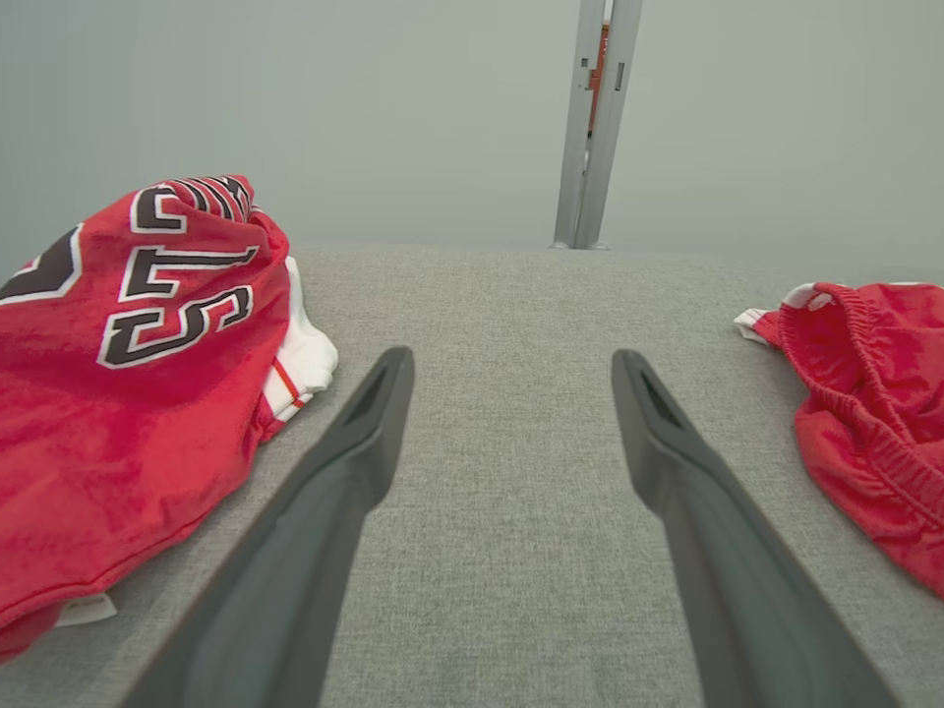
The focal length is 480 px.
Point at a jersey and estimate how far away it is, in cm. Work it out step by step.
Pixel: (95, 393)
Endpoints: (6, 282), (179, 542)
Apparent size = sqrt((179 - 6)**2 + (542 - 282)**2) = 312 px
True size ~ 11.8 cm
Depth = focal length * true size / apparent size = 480 * 11.8 / 312 = 18.2 cm
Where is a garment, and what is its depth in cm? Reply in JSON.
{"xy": [931, 432], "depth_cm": 21.8}
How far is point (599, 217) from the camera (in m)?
0.745
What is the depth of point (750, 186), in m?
0.725
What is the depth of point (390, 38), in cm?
59.6
